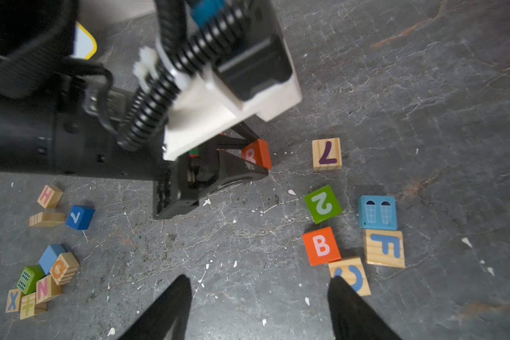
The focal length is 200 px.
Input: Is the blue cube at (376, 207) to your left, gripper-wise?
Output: No
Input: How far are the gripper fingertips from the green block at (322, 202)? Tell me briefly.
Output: Close to 0.127 metres.
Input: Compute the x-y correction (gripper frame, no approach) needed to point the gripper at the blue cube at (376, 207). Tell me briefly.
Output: Go 0.107 metres right and 0.023 metres down.
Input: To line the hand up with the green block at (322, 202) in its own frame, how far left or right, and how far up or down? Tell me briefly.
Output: Move 0.061 metres right and 0.030 metres down.
